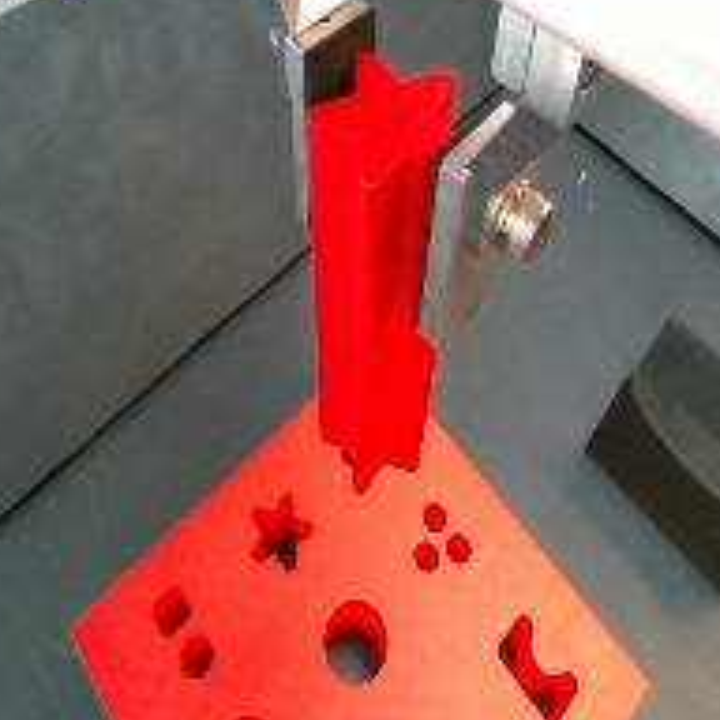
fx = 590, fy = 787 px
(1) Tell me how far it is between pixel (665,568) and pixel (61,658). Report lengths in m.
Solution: 0.401 m.
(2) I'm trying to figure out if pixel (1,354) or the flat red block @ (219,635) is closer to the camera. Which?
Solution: The flat red block @ (219,635).
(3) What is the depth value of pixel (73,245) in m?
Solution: 0.397 m.
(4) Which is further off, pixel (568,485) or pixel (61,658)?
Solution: Pixel (568,485).
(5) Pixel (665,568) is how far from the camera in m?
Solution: 0.408 m.
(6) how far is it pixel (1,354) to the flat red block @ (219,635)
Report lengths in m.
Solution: 0.203 m.
